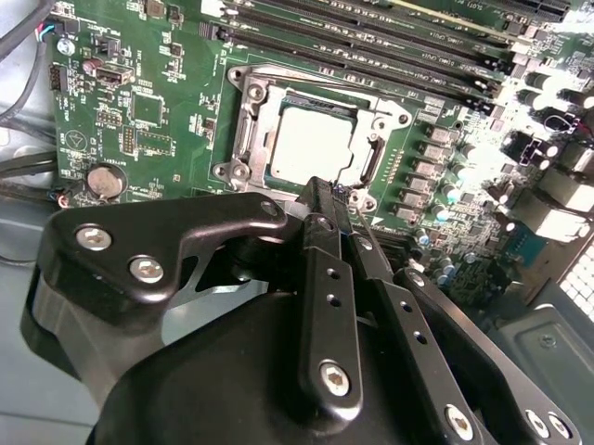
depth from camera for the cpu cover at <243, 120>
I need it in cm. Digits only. 20.0
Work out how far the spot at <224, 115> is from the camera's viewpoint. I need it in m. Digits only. 0.204
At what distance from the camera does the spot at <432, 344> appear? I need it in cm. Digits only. 8.2
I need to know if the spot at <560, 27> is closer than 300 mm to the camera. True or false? true
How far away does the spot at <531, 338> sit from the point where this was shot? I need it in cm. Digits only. 20.5
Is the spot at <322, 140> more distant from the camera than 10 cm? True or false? true
